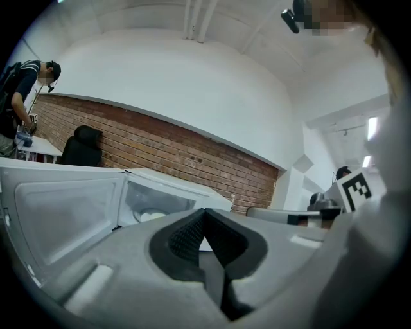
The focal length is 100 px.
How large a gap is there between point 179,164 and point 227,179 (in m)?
0.496

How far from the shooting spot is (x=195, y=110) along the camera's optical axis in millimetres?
761

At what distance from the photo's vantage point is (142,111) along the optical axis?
27.33 inches

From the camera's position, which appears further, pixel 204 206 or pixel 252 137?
pixel 252 137

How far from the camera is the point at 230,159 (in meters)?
0.966

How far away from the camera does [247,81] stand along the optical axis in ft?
3.053

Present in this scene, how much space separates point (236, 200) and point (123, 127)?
4.450 feet

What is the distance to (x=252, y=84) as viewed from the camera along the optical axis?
94.6 cm

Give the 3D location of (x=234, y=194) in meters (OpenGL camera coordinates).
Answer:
(0.306, -0.328, -0.966)

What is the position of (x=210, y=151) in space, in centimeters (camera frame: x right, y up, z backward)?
(4.6, 11.3, -91.4)

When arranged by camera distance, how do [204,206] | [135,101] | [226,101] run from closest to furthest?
[204,206]
[135,101]
[226,101]

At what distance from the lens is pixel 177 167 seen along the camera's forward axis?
0.835 m

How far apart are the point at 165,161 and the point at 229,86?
1007mm

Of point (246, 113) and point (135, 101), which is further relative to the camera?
point (246, 113)

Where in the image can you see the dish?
[153, 215]

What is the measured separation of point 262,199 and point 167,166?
3.770ft

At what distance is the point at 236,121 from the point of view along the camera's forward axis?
2.795 feet

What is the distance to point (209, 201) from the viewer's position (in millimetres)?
371
